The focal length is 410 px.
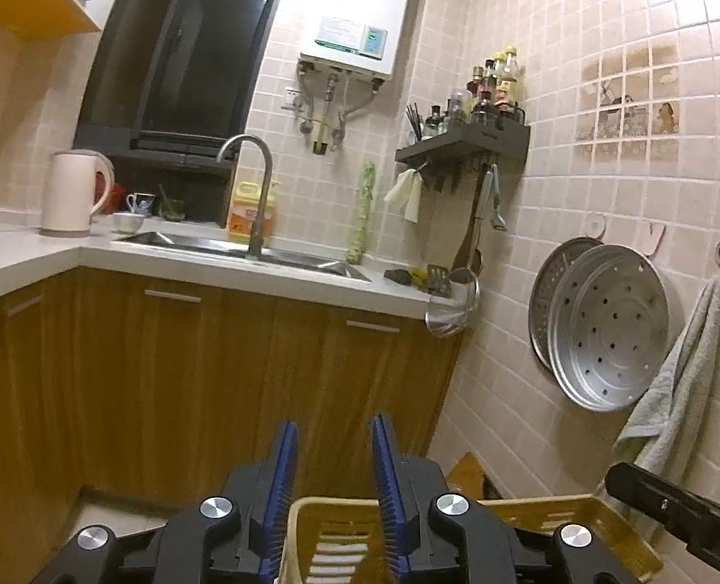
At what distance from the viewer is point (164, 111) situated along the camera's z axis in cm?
135.8

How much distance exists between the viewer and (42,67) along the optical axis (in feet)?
3.021

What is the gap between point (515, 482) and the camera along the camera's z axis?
755 mm

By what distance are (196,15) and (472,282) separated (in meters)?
1.499

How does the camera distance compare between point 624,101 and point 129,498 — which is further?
point 129,498

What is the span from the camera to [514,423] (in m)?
0.815

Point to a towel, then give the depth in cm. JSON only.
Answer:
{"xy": [675, 381], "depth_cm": 39.9}

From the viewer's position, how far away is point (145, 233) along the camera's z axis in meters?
1.172

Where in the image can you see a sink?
(240, 249)

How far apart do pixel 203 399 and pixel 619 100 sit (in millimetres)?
1181

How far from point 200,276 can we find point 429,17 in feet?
4.168

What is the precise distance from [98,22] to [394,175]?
3.990 ft

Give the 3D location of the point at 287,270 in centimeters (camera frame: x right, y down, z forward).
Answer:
(-18.3, -5.7, 102.3)

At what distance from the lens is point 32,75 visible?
91.4 centimetres

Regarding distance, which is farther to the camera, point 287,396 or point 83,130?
point 83,130

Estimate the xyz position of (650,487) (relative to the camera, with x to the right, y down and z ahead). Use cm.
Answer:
(13.9, 8.7, 13.9)

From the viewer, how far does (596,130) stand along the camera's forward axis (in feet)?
2.237

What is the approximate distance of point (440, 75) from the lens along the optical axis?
4.413ft

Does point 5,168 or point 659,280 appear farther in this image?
point 5,168
